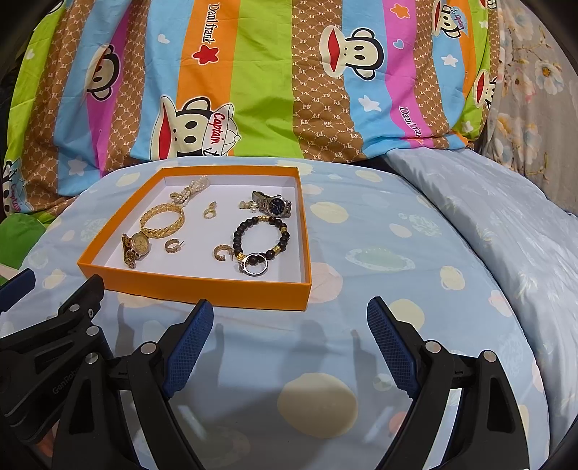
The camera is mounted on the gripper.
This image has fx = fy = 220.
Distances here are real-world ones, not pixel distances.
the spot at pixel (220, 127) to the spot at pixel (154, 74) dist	9.5 inches
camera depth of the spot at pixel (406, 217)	11.0 inches
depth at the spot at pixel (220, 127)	17.6 inches
